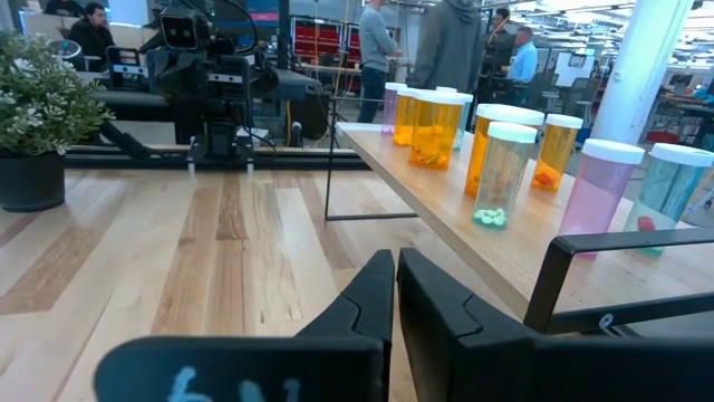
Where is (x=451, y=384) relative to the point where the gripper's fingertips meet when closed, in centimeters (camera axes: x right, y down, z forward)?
(0.4, 1.2, -4.9)

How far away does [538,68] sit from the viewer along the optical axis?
3.847 metres

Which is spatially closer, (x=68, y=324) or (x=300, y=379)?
(x=300, y=379)

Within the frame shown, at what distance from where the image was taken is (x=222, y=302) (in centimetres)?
35.3

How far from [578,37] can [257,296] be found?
4.425 m

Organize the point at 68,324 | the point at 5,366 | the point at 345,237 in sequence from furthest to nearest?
the point at 345,237 → the point at 68,324 → the point at 5,366

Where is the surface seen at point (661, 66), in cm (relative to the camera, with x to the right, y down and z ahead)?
(284.3, -130.7, 339.9)

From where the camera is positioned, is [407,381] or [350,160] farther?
[350,160]

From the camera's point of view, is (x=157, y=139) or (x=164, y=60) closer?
(x=164, y=60)

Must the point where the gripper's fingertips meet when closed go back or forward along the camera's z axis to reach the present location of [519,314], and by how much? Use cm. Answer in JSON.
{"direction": "forward", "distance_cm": 5.5}

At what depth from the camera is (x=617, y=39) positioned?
140.84 inches

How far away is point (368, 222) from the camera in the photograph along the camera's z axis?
556mm

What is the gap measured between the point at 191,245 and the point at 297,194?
0.223 m

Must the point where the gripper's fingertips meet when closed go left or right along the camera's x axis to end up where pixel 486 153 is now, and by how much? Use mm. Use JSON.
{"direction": "right", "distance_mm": 64}

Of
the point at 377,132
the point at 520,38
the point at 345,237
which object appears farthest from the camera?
the point at 520,38

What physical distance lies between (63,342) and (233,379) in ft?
1.155

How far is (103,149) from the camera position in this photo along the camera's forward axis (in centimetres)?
67.8

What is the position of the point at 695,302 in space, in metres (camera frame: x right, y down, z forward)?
(0.158, 0.046, 0.169)

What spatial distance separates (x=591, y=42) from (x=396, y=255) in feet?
14.065

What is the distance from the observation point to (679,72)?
11.929 ft

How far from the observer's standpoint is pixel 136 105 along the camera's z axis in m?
0.982

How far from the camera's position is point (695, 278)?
0.602 feet

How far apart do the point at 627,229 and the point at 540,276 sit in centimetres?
11.9

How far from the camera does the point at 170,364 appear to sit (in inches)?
1.39

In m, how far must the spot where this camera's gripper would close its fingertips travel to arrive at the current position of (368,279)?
0.029

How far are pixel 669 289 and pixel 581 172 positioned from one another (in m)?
0.069

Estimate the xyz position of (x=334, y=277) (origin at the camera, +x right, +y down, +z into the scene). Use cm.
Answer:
(-3.1, 8.3, 41.1)
